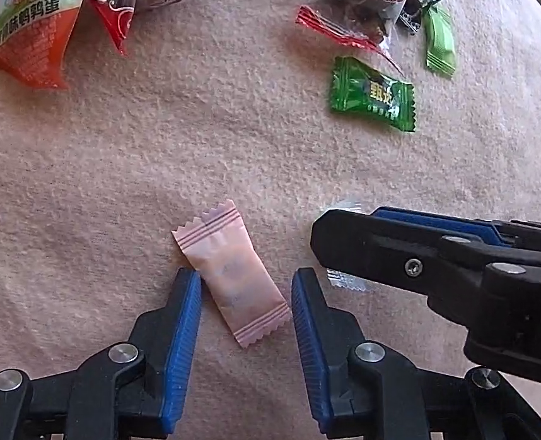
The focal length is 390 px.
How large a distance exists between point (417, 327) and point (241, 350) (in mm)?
91

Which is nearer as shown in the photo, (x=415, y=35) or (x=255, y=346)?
(x=255, y=346)

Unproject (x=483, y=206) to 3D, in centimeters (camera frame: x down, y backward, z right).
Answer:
(-0.5, -20.2, 12.5)

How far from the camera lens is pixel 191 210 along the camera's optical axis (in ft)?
0.41

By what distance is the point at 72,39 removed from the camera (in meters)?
0.10

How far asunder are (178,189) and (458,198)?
0.488 ft

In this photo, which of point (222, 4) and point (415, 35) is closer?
point (222, 4)

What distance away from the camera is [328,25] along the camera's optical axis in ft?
0.47

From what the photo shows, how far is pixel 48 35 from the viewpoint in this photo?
0.09 m

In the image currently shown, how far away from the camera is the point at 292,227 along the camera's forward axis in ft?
0.46

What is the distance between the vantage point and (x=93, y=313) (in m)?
0.11

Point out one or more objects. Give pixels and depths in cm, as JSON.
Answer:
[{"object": "orange packet", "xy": [34, 26], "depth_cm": 8.4}, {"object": "pink cloth", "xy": [2, 234], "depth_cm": 9.5}, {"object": "pale pink candy", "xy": [232, 275], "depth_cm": 12.6}]

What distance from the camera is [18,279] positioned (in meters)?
0.10

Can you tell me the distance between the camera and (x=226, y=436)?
0.13 metres

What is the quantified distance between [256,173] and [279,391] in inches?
3.27

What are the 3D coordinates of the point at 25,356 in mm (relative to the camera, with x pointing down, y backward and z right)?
(44, -97, -74)

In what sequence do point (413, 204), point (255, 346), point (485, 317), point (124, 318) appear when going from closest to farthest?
point (485, 317), point (124, 318), point (255, 346), point (413, 204)

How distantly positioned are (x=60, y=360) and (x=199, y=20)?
12.5 cm
